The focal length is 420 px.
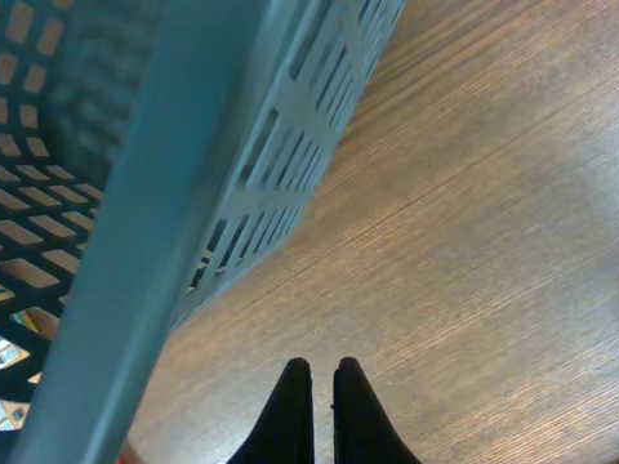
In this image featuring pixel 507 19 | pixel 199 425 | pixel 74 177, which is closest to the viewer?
pixel 507 19

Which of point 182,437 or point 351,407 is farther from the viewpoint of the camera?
point 182,437

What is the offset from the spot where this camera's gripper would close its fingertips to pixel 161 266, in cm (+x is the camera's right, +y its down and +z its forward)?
(-2.7, -2.9, -3.3)

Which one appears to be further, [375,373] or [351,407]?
[375,373]

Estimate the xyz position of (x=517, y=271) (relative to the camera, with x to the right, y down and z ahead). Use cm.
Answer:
(15.7, 3.0, 30.4)

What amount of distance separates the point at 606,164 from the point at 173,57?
0.326 metres

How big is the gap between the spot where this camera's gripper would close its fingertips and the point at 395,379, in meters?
0.259

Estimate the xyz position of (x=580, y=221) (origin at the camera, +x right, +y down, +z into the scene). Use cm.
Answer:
(19.8, -0.8, 29.2)

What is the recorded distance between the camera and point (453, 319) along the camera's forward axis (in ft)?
1.041

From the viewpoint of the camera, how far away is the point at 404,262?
324 millimetres

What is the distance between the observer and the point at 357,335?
336mm

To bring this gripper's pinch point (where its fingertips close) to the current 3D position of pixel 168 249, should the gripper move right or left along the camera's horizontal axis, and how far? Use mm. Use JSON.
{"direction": "left", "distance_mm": 26}

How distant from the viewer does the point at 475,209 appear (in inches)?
12.17

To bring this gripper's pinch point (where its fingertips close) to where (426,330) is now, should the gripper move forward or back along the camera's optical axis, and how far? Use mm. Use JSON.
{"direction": "forward", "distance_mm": 228}

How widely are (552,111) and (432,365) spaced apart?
211 millimetres

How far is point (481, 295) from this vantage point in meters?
0.311

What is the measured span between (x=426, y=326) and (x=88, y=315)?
294 millimetres

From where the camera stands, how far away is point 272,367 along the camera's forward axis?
0.355 metres

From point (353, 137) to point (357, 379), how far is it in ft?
0.886

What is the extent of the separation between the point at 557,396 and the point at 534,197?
152mm

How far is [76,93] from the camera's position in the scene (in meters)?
0.343

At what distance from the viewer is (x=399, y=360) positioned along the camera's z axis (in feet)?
1.081

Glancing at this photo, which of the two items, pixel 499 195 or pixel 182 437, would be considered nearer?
pixel 499 195

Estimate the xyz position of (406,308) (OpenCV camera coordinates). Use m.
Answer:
(0.077, 0.060, 0.326)

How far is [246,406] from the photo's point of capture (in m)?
0.363

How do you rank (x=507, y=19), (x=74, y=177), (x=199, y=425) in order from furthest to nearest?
(x=199, y=425)
(x=74, y=177)
(x=507, y=19)

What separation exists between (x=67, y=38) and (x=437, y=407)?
0.408 metres
